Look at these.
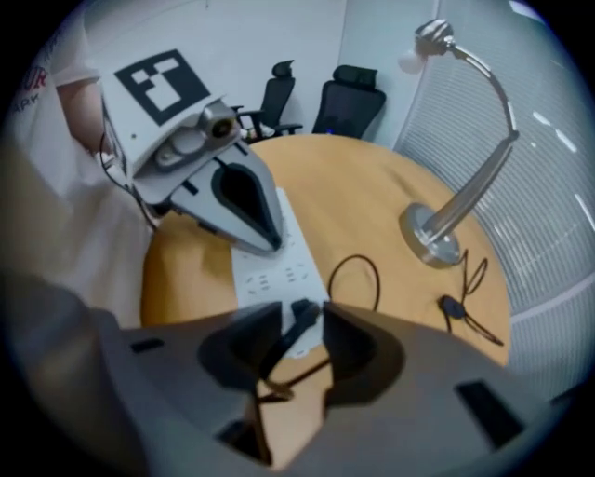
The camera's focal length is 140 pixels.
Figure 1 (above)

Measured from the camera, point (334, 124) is 0.92m away.
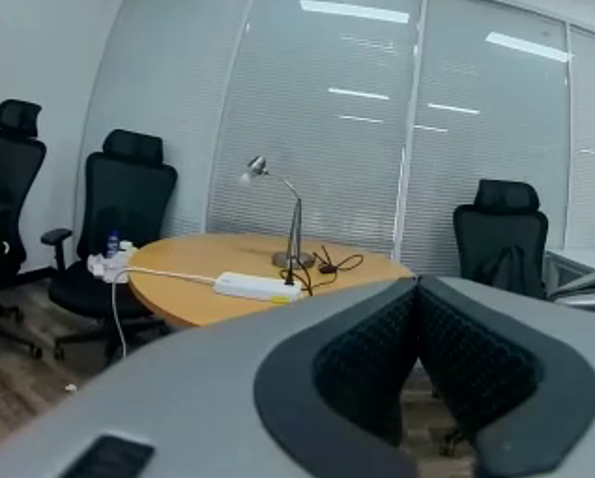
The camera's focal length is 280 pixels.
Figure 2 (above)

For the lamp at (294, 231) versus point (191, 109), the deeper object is point (191, 109).
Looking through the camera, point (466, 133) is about 1.29m away.
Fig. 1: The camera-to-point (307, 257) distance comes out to 0.16m.
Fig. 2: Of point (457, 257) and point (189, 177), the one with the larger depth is point (189, 177).
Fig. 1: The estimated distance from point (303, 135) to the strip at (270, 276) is 0.55m.
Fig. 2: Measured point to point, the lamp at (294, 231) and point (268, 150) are 0.67m apart.
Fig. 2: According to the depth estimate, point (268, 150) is 1.59m from the camera.
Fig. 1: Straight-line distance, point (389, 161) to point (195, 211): 0.60m.
